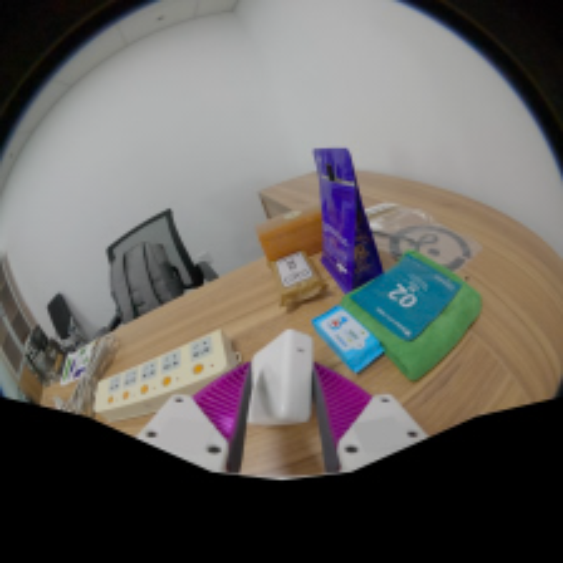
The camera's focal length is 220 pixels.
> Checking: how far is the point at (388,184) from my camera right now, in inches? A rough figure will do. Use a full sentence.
The point at (388,184) has a depth from the camera of 25 inches.
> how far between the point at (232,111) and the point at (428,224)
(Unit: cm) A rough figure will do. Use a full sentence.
Measured point to point, the point at (232,111) and the point at (428,224) are 140 centimeters apart.
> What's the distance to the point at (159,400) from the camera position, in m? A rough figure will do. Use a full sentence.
In camera coordinates, the point at (159,400) has a depth of 0.21 meters.
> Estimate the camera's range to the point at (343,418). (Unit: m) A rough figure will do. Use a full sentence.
The point at (343,418) appears at a camera distance of 0.08 meters.
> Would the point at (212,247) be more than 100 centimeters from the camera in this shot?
Yes.
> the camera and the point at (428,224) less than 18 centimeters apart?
No.
